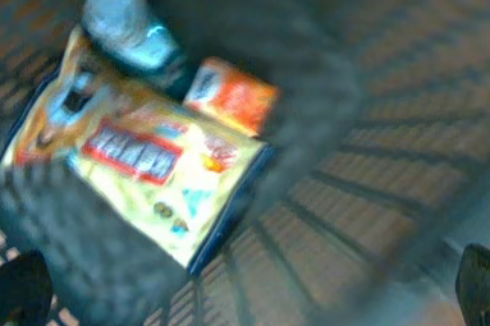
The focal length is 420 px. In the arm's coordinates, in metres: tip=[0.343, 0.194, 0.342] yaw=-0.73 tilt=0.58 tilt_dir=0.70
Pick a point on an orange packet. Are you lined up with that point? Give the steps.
Orange packet: pixel (232, 96)
Spot straight below the gripper: (227, 197)
Error right in the picture ≈ 0.003 m
Error up in the picture ≈ 0.094 m
Picture right, in the arm's axes = (cos(yaw), sin(yaw)) = (cos(-0.73), sin(-0.73)) = (0.745, -0.667)
Picture up, in the arm's axes = (-sin(yaw), cos(yaw)) = (0.667, 0.745)
Move = error right × picture right + error up × picture up = 0.003 × (0.745, -0.667) + 0.094 × (0.667, 0.745) = (0.065, 0.068) m
New position = tip + move = (0.343, 0.194) + (0.065, 0.068) = (0.408, 0.262) m
Length of the move = √(0.065² + 0.068²) = 0.094 m
Lined up (within 0.02 m)? 0.094 ≥ 0.02, so no
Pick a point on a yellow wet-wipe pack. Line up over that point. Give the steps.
Yellow wet-wipe pack: pixel (169, 165)
Spot straight below the gripper: (227, 197)
Error right in the picture ≈ -0.053 m
Error up in the picture ≈ 0.029 m
Picture right, in the arm's axes = (cos(yaw), sin(yaw)) = (cos(-0.73), sin(-0.73)) = (0.745, -0.667)
Picture up, in the arm's axes = (-sin(yaw), cos(yaw)) = (0.667, 0.745)
Move = error right × picture right + error up × picture up = -0.053 × (0.745, -0.667) + 0.029 × (0.667, 0.745) = (-0.020, 0.057) m
New position = tip + move = (0.343, 0.194) + (-0.020, 0.057) = (0.323, 0.251) m
Length of the move = √((-0.020)² + 0.057²) = 0.060 m
Lined up before the move (within 0.02 m)? 0.060 ≥ 0.02, so no
